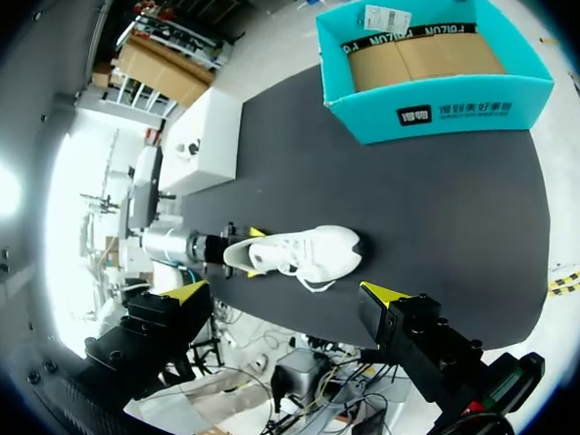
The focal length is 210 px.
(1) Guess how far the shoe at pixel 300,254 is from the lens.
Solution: around 14.6 inches
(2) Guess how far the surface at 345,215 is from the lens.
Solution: around 15.8 inches
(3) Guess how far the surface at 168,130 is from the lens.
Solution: around 145.2 inches
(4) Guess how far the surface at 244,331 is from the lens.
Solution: around 64.6 inches
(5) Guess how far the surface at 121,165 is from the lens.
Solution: around 128.5 inches
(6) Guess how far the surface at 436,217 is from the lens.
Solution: around 11.5 inches
